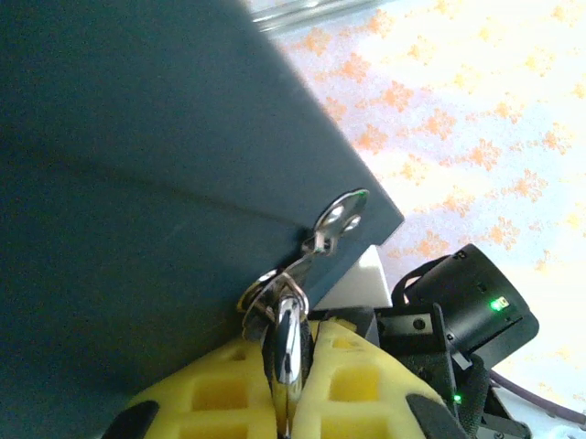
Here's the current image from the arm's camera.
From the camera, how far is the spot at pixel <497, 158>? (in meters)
Somewhere near 0.631 meters.

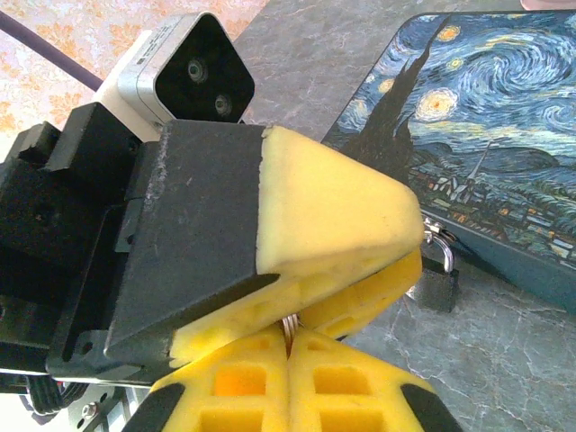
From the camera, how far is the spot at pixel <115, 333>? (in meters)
Somewhere near 0.066 meters.

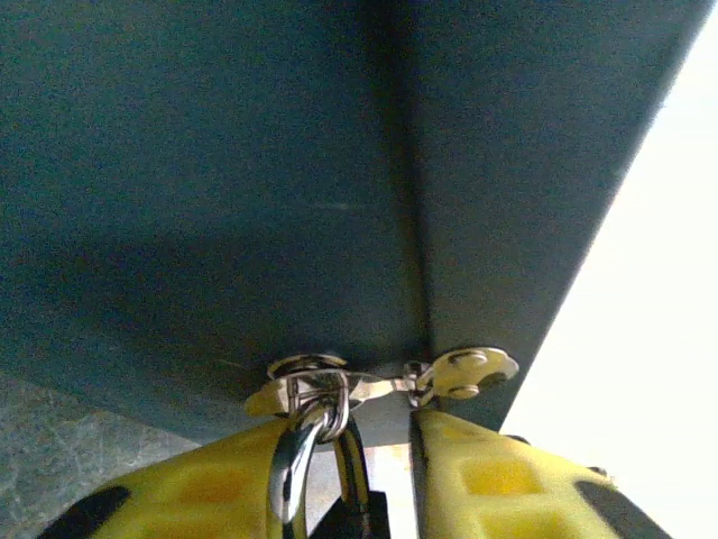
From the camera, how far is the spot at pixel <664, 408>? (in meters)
Somewhere near 0.554 meters.

